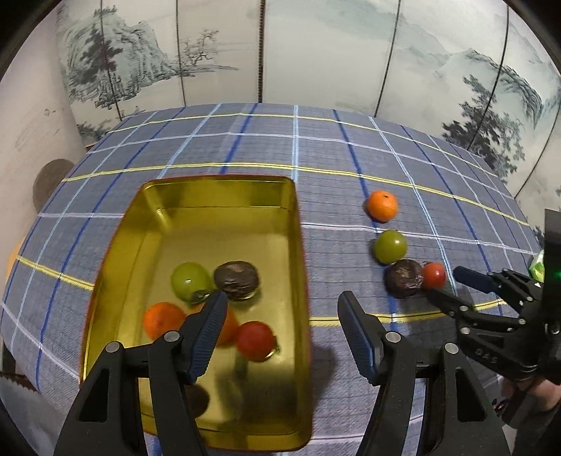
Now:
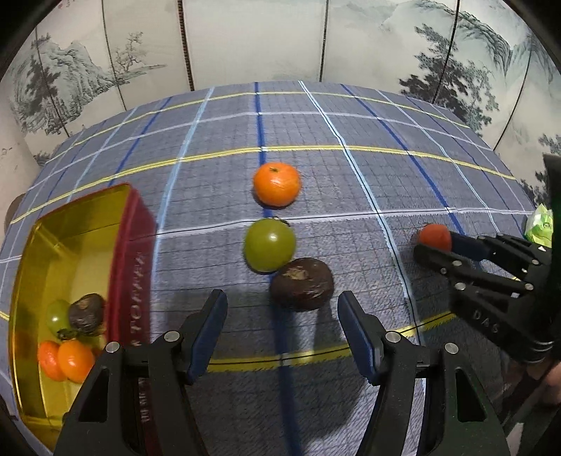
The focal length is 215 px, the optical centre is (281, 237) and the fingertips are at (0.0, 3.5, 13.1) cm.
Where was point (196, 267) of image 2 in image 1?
[333, 253]
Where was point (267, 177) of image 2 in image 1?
[380, 200]
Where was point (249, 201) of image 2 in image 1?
[362, 214]
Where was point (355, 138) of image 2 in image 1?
[419, 179]
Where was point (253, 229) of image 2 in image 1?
[383, 234]
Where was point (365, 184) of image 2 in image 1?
[428, 216]
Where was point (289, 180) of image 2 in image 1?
[394, 205]
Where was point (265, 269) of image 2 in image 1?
[387, 259]
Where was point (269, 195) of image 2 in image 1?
[381, 213]
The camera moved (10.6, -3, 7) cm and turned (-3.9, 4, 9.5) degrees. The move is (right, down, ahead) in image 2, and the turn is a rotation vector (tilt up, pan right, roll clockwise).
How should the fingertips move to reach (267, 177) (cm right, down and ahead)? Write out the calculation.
In image 1: (380, 200)
Lens distortion: too large to triangulate
Estimated depth ≈ 16.8 cm
Right of the camera = (x − centre x) × depth / focal length = (267 − 281) × 16.8 / 215 = -1.1 cm
Down from the camera = (y − centre y) × depth / focal length = (177 − 237) × 16.8 / 215 = -4.7 cm
From the fingertips = (right, down, depth) − fingertips = (-1.1, -4.7, 16.8) − (0.0, 3.5, 13.1) = (-1.1, -8.2, 3.7) cm
Between the fingers? no
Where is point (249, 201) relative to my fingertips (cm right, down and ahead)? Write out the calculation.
In image 1: (362, 214)
Lens distortion: too large to triangulate
Estimated depth ≈ 19.2 cm
Right of the camera = (x − centre x) × depth / focal length = (249 − 281) × 19.2 / 215 = -2.9 cm
Down from the camera = (y − centre y) × depth / focal length = (201 − 237) × 19.2 / 215 = -3.2 cm
From the fingertips = (right, down, depth) − fingertips = (-2.9, -3.2, 19.2) − (0.0, 3.5, 13.1) = (-2.9, -6.7, 6.1) cm
Between the fingers? no
